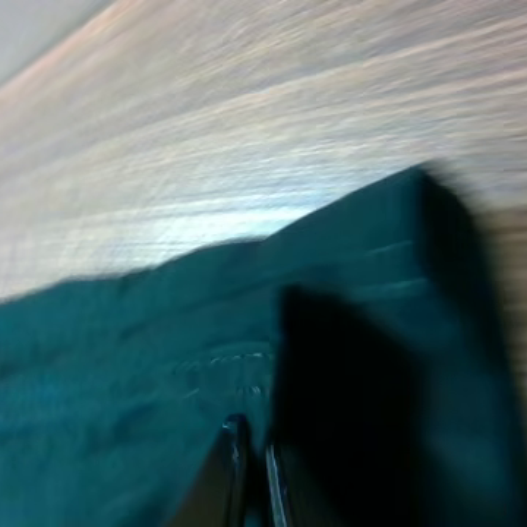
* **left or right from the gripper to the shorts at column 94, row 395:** left
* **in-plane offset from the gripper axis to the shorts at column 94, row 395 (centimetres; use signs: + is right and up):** -6.4, -4.8
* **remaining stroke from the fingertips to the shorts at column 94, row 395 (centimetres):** 6.8
